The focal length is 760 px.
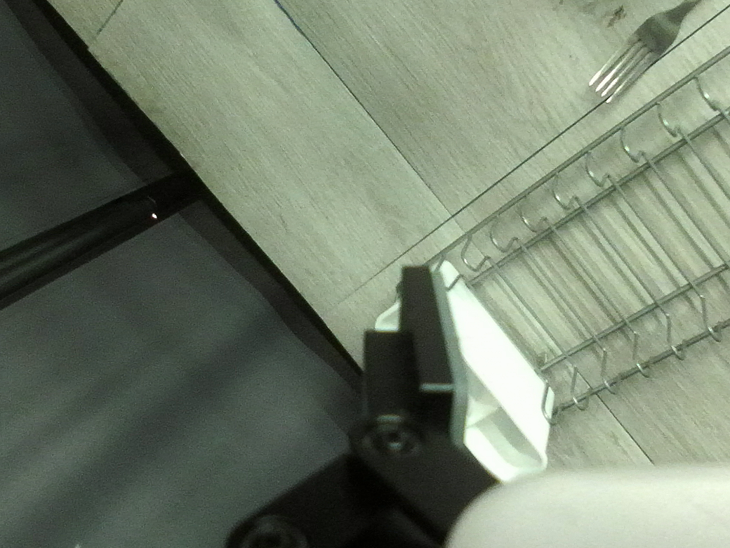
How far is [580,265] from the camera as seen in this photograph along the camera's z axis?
57.4 cm

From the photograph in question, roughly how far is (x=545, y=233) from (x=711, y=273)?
118 mm

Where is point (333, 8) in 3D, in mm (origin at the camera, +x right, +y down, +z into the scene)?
(-24, -196, 568)

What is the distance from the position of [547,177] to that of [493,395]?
0.520 feet

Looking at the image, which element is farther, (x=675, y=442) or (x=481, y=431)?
(x=675, y=442)

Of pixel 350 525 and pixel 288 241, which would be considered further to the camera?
pixel 288 241

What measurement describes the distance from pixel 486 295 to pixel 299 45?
244 mm

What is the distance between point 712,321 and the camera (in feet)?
1.822

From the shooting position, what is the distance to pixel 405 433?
4.18 inches

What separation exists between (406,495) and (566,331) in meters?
0.526

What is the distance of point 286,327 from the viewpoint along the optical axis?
28.41 inches

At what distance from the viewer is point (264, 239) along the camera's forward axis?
66.3 cm

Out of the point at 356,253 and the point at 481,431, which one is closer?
the point at 481,431

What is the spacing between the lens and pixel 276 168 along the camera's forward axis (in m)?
0.632

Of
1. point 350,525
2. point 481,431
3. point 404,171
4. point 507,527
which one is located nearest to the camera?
point 507,527

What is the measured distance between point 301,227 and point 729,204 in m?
0.327

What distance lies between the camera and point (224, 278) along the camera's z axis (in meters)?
0.710

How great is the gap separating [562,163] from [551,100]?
45mm

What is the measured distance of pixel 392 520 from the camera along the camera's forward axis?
98 millimetres

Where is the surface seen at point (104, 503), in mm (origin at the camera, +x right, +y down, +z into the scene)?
(-172, 152, 492)

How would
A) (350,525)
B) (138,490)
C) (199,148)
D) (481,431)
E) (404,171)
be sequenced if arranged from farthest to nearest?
1. (199,148)
2. (404,171)
3. (481,431)
4. (138,490)
5. (350,525)

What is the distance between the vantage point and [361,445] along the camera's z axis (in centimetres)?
10.4

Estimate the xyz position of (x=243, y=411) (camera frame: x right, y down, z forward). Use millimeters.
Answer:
(-100, 114, 620)
